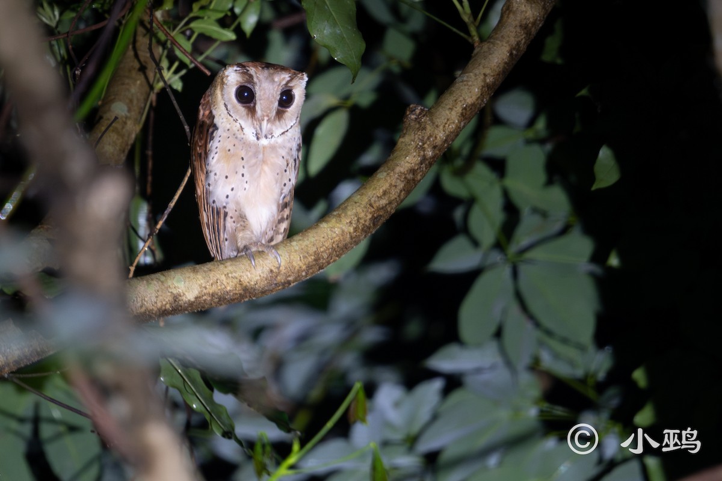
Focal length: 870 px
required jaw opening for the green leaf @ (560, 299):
8 centimeters
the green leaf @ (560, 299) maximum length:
12 centimeters
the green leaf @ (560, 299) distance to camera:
104 centimeters
